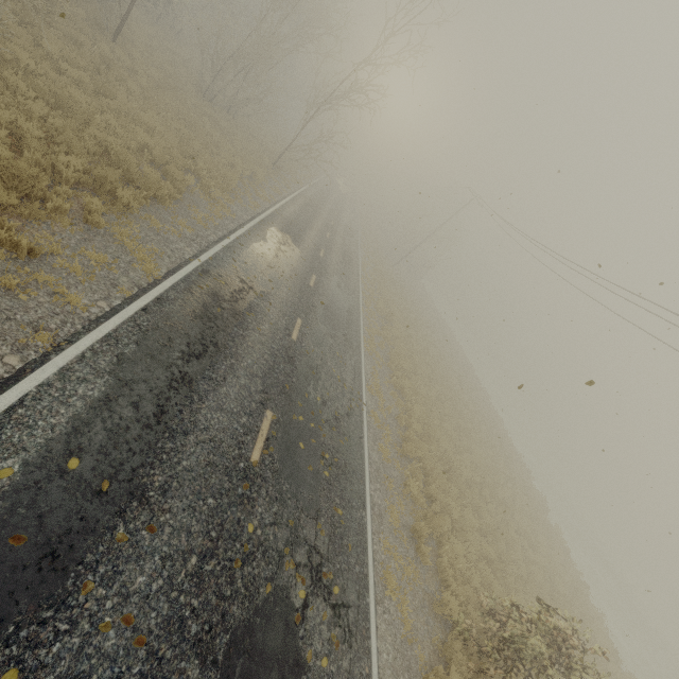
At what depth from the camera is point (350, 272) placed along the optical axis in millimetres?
23188

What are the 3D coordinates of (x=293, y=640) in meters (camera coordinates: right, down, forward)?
(-0.71, 4.60, 5.20)

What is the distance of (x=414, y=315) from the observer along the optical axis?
102 feet

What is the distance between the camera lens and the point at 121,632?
3.80 meters

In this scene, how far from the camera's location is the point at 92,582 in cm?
387

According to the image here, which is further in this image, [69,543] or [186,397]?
[186,397]

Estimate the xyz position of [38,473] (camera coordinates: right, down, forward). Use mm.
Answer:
(-3686, 1645, 4160)

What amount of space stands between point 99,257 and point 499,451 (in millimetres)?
26028

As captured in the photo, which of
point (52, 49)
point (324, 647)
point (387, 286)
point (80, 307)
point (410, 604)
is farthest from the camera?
point (387, 286)

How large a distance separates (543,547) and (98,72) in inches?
1134

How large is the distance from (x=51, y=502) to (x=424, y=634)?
8127mm

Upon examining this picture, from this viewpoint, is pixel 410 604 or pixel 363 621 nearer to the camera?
pixel 363 621

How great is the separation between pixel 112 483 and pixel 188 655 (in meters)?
2.32

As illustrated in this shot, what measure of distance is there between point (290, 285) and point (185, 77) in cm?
1822

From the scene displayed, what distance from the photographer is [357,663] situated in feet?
19.2

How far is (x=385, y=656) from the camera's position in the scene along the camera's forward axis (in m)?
6.57

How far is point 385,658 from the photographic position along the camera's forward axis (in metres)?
6.54

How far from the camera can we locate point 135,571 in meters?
4.24

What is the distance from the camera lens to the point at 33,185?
6812mm

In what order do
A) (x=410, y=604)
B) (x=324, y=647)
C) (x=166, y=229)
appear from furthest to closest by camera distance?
(x=166, y=229)
(x=410, y=604)
(x=324, y=647)

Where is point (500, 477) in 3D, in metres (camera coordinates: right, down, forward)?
(8.80, 7.58, 18.59)

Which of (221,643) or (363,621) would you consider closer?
(221,643)
